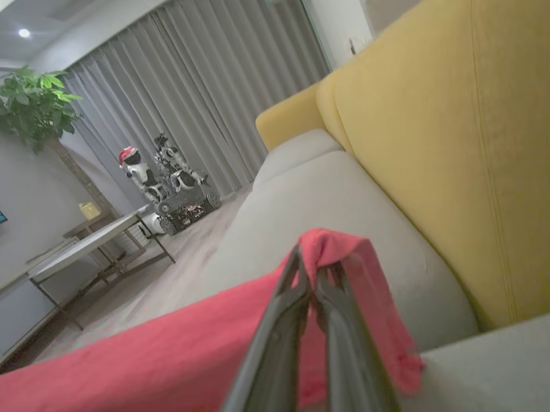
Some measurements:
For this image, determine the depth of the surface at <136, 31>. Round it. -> Maybe 3.3 m.
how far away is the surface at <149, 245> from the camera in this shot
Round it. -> Somewhere near 3.3 m.
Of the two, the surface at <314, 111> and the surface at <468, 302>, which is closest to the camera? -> That would be the surface at <468, 302>.
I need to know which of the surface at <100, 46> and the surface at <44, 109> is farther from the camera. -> Farther: the surface at <100, 46>
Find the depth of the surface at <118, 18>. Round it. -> Maybe 3.2 m.
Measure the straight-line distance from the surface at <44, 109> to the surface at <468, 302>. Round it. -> It comes to 3.6 m.
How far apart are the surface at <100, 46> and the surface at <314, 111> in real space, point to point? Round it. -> Around 2.6 m.
